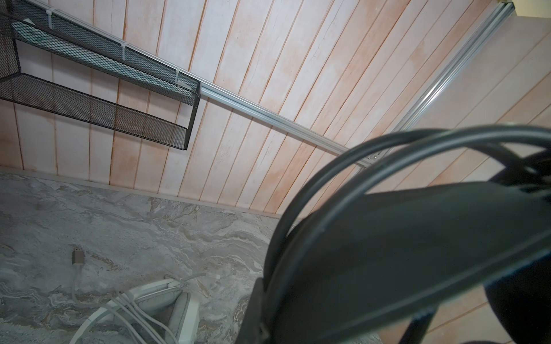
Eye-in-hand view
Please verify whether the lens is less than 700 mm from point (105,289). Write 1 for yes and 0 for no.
1
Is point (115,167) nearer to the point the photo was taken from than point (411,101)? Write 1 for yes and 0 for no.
1
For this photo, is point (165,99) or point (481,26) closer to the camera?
Point (165,99)
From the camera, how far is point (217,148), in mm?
649 mm
